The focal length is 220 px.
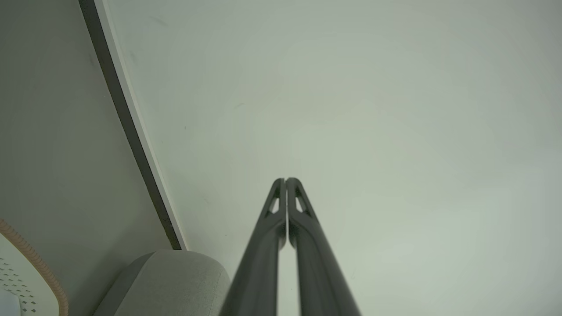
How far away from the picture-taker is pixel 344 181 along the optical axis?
74.9 centimetres

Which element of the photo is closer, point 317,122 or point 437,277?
point 317,122

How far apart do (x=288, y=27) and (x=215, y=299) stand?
28.73 inches

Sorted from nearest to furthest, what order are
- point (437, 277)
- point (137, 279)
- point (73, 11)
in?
point (73, 11)
point (137, 279)
point (437, 277)

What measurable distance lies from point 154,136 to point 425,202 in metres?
0.980

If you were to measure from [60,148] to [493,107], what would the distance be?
1.134 metres

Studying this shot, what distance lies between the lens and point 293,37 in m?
0.526

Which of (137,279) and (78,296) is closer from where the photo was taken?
(78,296)

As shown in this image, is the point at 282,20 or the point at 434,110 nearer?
the point at 282,20

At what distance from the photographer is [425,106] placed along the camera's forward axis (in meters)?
0.607

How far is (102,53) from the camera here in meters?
0.545

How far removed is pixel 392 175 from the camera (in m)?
0.731

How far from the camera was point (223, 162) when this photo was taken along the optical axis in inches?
28.30

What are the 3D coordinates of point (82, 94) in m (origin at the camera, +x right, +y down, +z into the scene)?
(-0.497, -0.181, 0.513)

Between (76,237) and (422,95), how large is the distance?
97.7 centimetres

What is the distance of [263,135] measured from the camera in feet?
2.181

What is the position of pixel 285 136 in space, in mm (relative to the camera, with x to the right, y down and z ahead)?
(13, -94, 665)

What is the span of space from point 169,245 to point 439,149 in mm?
1106

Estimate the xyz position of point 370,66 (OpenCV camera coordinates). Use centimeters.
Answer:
(23.5, -26.6, 55.7)

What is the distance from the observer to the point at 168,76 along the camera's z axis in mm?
581

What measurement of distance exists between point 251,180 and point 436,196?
26.60 inches

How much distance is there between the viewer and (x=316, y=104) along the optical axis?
24.08 inches

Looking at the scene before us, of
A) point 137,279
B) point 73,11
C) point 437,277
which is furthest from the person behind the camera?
point 437,277
